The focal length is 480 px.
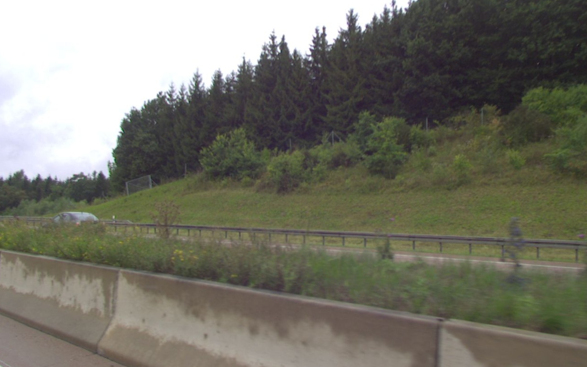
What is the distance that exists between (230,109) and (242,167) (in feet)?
49.4

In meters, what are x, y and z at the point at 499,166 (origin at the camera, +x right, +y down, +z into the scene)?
(13.89, -1.10, 32.47)

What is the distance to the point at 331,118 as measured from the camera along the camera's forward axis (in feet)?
172

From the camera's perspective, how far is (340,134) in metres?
52.1

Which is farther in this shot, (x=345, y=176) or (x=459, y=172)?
(x=345, y=176)

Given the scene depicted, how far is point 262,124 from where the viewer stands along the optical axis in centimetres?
5690

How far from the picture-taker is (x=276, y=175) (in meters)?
42.5

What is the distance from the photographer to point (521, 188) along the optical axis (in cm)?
2891

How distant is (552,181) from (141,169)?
2043 inches

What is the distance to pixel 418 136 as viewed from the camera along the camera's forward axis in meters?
40.6

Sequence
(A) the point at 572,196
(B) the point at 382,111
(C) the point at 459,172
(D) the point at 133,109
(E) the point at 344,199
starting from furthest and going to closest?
(D) the point at 133,109 → (B) the point at 382,111 → (E) the point at 344,199 → (C) the point at 459,172 → (A) the point at 572,196

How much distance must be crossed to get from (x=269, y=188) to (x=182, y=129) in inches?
1007

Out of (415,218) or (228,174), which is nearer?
(415,218)

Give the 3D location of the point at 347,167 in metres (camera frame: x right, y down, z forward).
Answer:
(4.83, -1.36, 42.76)

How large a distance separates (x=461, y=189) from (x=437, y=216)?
375 cm

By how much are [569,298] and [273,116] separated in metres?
55.7

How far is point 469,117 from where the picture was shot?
151 ft

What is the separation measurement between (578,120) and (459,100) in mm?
18034

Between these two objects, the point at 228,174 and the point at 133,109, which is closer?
the point at 228,174

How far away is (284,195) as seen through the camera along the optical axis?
136 feet

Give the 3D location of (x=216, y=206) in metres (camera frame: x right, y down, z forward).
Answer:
(-7.16, 2.14, 44.36)

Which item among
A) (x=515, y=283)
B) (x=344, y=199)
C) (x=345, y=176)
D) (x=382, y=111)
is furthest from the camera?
(x=382, y=111)

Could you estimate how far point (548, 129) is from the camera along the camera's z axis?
1361 inches
